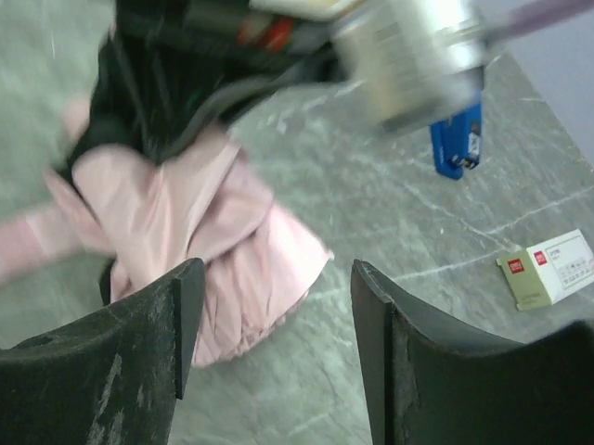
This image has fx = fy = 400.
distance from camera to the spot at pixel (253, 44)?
Approximately 14.3 centimeters.

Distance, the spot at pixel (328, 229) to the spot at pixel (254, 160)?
Approximately 7.8 centimeters.

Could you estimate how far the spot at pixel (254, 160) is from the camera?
Approximately 30.6 centimeters.

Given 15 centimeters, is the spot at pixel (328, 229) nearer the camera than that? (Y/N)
N.

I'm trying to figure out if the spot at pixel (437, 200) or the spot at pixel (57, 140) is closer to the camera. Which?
The spot at pixel (57, 140).

